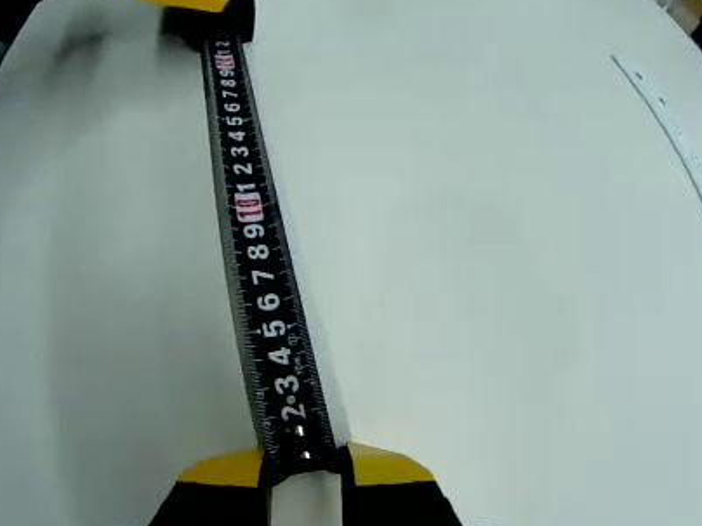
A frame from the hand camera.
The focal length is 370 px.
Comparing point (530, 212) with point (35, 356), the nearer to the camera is point (35, 356).
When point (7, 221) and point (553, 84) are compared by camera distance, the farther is point (553, 84).
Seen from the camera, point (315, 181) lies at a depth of 162 millimeters.
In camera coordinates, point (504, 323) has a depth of 150 millimeters.
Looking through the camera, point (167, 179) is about 156 millimeters away.
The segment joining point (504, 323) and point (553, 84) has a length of 189 millimeters.
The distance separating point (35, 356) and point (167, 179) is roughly 107 millimeters.
